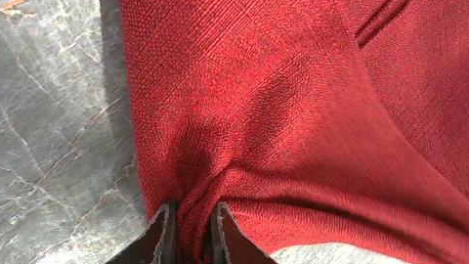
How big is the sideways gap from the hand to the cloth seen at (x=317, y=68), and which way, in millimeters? Something like 51 millimeters to the right.
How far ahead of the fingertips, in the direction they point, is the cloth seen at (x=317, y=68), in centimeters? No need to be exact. Estimated 5 centimeters.
